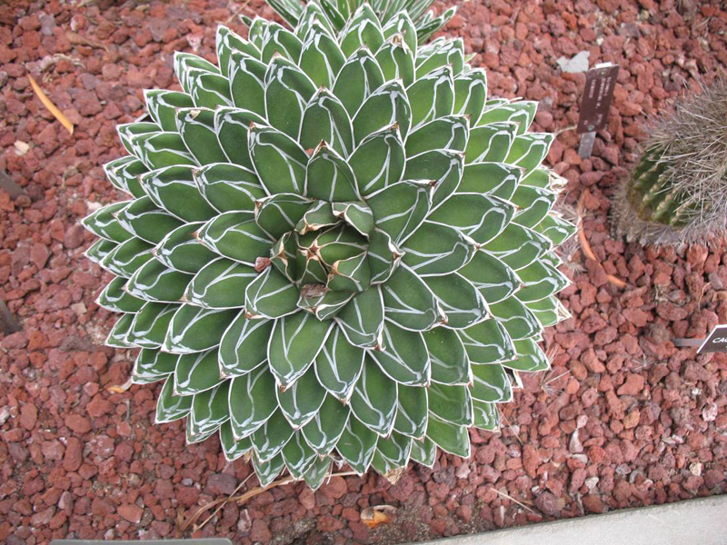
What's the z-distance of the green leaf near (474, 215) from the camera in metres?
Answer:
0.63 meters
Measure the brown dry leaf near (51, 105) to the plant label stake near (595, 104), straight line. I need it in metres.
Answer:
0.62 meters
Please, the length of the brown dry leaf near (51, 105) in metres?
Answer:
0.09 meters
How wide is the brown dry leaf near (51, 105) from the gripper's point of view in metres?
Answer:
0.01 meters
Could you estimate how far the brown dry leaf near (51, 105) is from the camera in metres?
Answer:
0.93 meters
